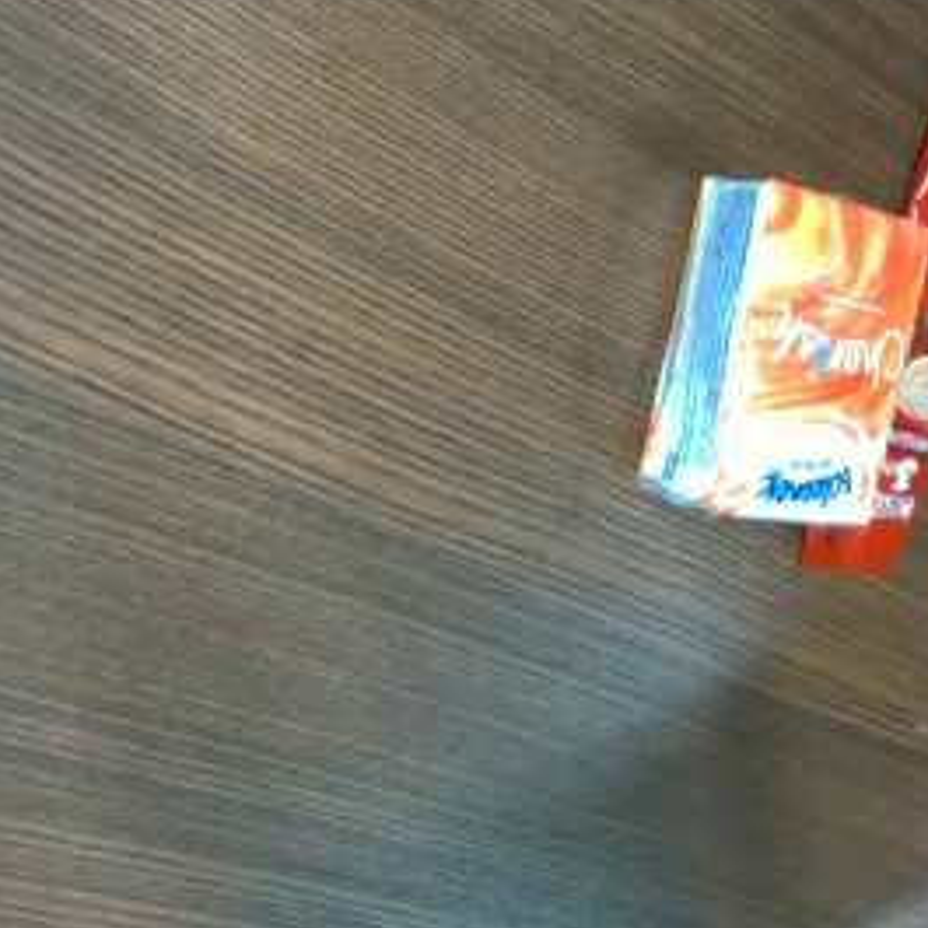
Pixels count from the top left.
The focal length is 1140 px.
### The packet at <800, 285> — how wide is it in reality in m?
0.052 m.

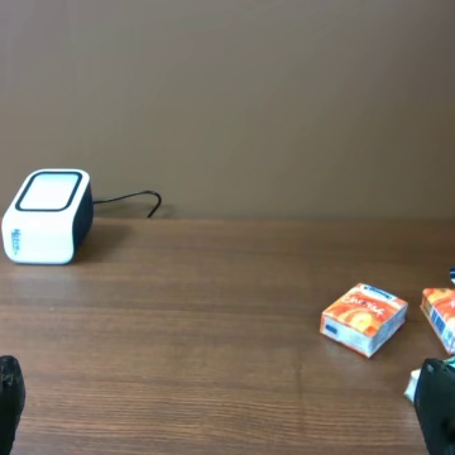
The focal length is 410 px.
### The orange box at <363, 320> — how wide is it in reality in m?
0.058 m.

